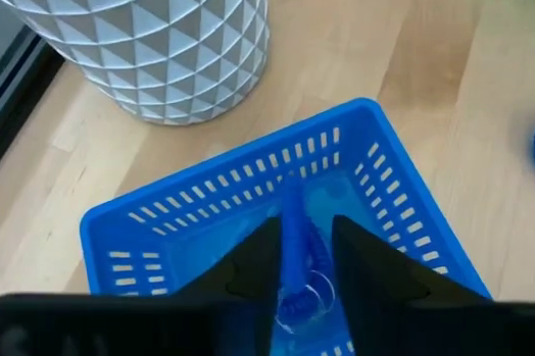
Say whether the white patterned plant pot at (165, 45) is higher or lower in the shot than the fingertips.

The white patterned plant pot at (165, 45) is higher in the shot.

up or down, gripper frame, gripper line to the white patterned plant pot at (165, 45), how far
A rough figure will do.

Nudge it 6 centimetres up.

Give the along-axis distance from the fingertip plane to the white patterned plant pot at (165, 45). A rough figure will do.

About 7 centimetres.

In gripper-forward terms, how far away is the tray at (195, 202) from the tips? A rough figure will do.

Looks like 6 centimetres.

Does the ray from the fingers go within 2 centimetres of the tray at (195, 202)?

no

